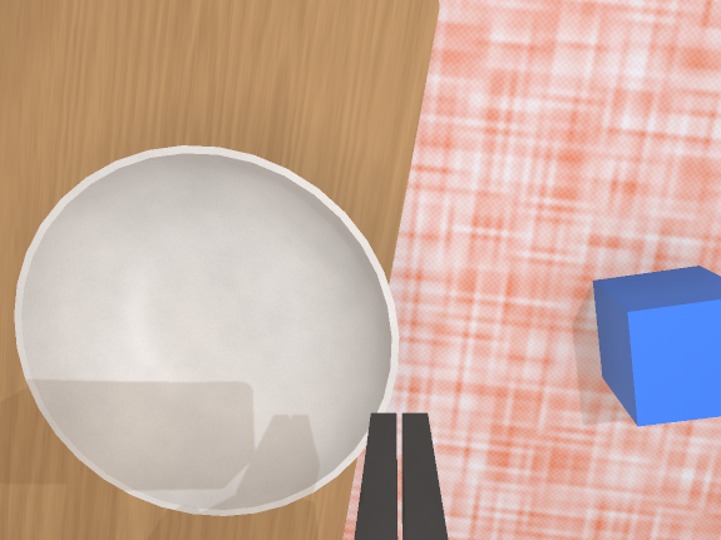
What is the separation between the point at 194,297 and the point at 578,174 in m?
0.18

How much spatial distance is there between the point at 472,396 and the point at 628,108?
0.490ft

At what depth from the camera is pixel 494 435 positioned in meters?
0.30

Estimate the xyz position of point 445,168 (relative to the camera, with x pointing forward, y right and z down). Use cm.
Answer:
(26.9, 3.8, -4.5)

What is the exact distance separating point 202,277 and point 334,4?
0.443ft

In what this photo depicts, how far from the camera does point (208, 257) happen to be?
0.930 ft

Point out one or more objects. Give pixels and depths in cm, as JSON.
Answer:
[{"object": "bowl", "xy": [206, 330], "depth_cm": 29.2}, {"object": "block", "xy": [678, 345], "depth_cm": 22.9}]

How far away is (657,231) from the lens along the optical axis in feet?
0.87

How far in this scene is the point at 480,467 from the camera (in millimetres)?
301

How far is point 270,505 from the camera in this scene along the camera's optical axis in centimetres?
27.1

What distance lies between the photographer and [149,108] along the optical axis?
274 mm

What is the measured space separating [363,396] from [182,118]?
14.7 centimetres

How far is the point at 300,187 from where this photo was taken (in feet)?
0.79

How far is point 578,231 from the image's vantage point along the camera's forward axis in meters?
0.27

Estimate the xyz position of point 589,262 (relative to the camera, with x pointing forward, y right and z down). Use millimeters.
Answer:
(272, 104, -3)
